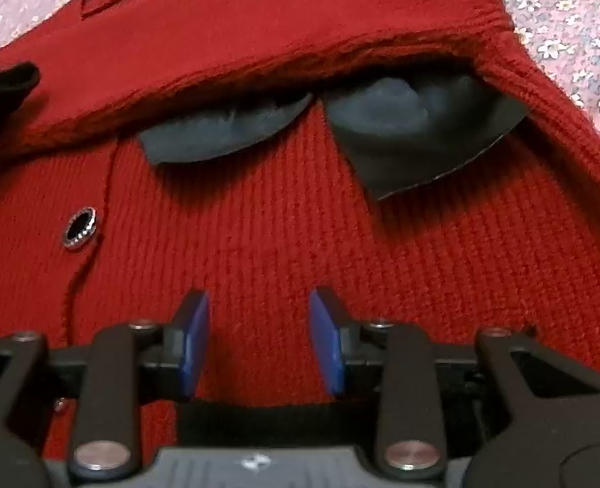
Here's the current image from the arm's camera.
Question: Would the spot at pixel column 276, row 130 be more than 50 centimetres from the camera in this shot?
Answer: no

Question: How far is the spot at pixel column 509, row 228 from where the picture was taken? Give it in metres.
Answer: about 0.159 metres

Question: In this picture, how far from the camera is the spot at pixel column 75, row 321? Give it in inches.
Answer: about 7.6 inches

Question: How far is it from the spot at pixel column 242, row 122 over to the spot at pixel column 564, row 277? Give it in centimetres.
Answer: about 14.4 centimetres

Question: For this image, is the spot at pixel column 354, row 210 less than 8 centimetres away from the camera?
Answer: no

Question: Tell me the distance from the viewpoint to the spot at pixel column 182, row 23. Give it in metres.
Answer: about 0.273 metres

